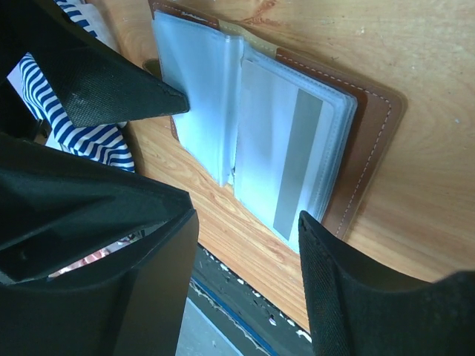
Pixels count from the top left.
The fingertips would draw even with the card holder located at (349, 156) after a forward move of 13 mm.
The separation between the fingertips and the brown stitched cover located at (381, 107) measures 76 mm.
With the gripper as reference, the card holder located at (349, 156) sits to the right.
